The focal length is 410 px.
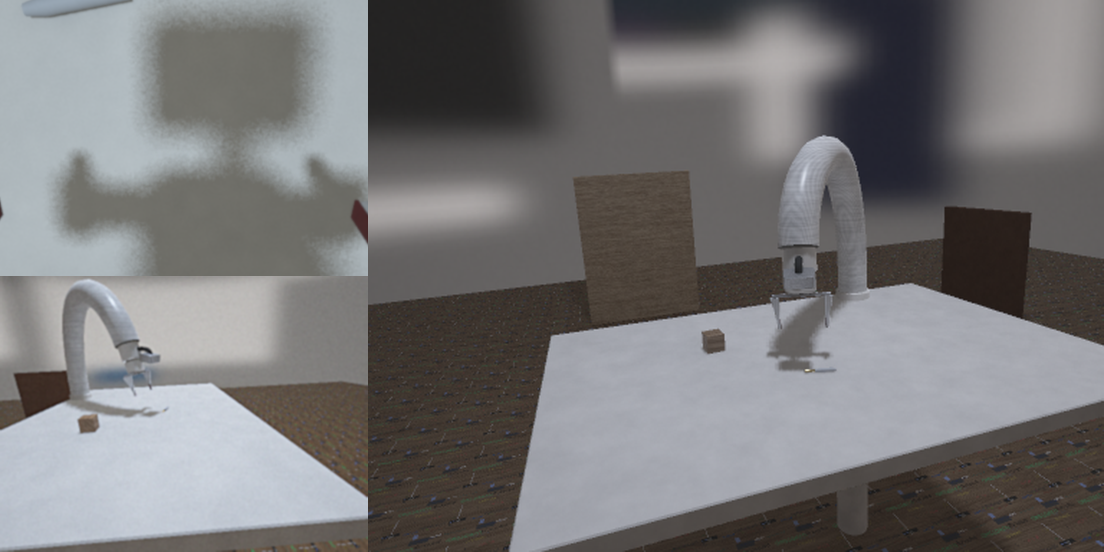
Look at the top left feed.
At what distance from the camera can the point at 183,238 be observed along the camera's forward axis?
162 millimetres

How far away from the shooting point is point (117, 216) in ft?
0.53

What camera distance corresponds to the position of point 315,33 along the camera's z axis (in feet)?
0.48

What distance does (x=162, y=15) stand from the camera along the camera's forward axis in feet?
0.48

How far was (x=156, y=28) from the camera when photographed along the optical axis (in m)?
0.15

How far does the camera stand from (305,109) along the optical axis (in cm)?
15.1

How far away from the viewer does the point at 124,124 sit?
0.15m

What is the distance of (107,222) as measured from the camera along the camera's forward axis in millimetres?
162

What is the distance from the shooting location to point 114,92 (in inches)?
5.97
